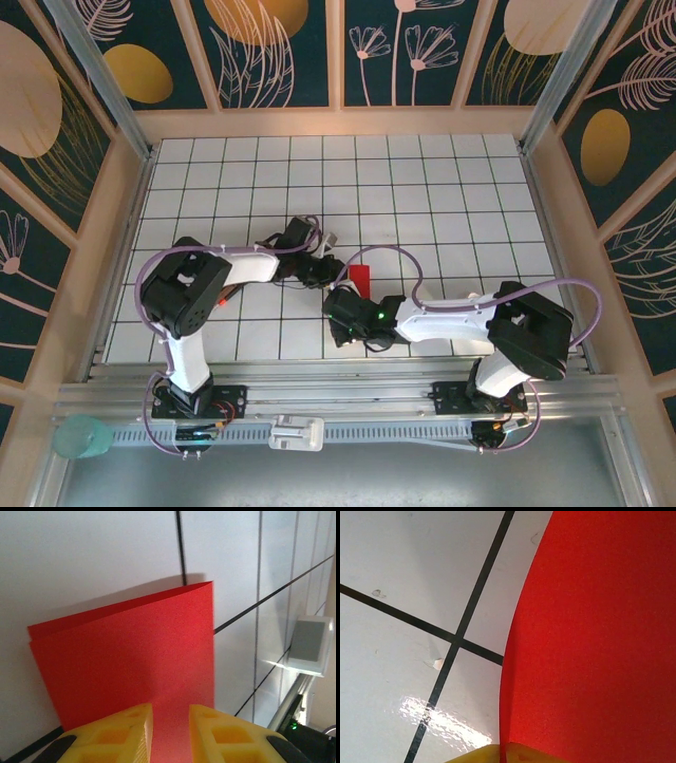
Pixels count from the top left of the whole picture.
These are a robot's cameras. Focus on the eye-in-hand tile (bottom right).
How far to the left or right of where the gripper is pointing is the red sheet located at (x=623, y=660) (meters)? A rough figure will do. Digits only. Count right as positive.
0.05

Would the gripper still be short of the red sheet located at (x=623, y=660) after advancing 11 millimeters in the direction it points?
yep

